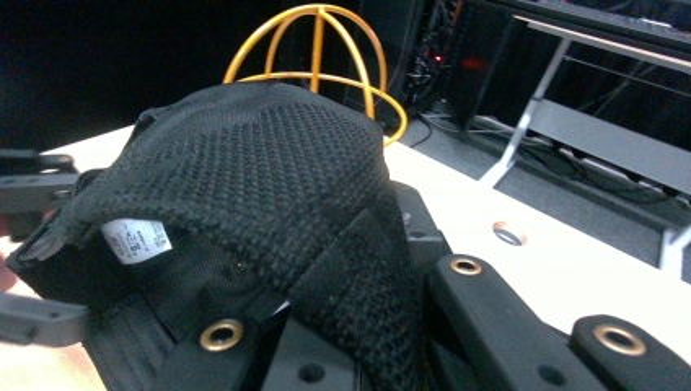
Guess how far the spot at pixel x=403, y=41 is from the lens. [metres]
Depth: 1.544 metres.
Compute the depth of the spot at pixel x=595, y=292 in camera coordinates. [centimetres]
Around 42.7 centimetres.
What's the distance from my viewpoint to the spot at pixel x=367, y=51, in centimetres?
Around 165.0 centimetres.
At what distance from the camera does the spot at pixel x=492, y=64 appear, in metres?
Estimated at 1.559 metres.
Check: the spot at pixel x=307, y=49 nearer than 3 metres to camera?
Yes
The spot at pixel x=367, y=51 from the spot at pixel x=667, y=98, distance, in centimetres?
Just about 129.5 centimetres.
